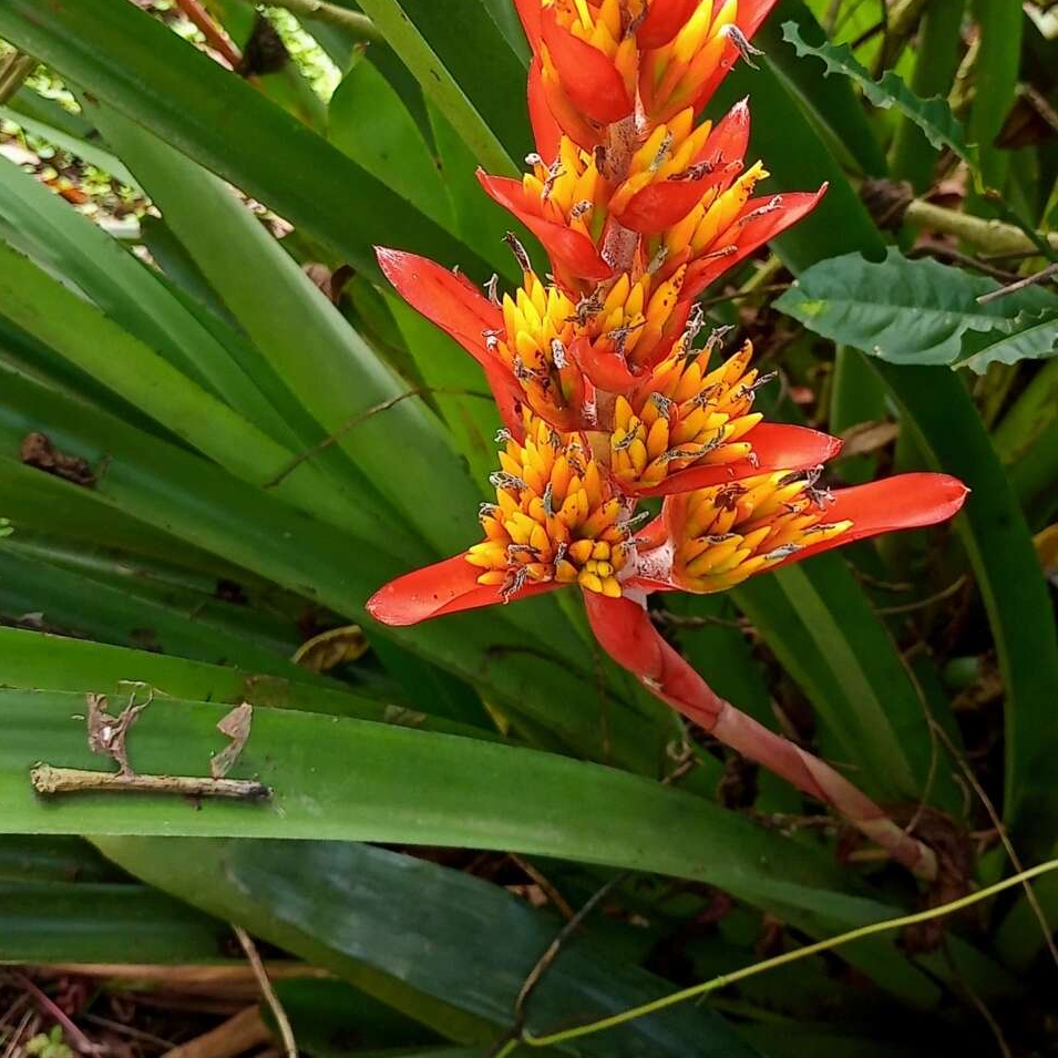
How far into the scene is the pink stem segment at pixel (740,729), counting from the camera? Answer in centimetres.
46.0 centimetres
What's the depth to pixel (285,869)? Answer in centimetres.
58.7 centimetres
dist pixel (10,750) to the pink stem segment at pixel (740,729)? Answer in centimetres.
19.8 centimetres
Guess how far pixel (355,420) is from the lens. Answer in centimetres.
63.8 centimetres
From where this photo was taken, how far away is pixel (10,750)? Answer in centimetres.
42.0 centimetres
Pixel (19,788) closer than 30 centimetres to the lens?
No
